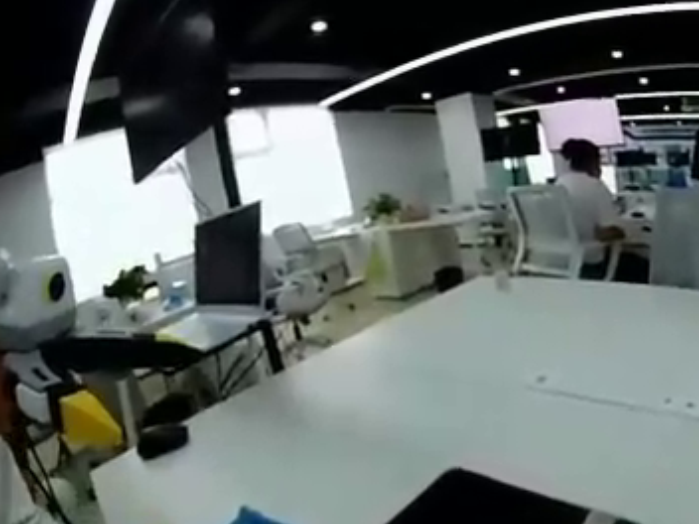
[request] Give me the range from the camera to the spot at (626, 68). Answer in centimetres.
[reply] about 419.1 cm
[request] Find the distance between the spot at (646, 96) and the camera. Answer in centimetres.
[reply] about 503.2 cm
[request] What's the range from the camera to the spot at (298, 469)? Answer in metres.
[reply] about 0.477 m
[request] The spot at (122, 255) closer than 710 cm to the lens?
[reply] yes
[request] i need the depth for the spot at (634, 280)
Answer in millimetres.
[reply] about 2019 mm
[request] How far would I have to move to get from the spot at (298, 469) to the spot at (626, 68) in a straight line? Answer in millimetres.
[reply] about 5941 mm
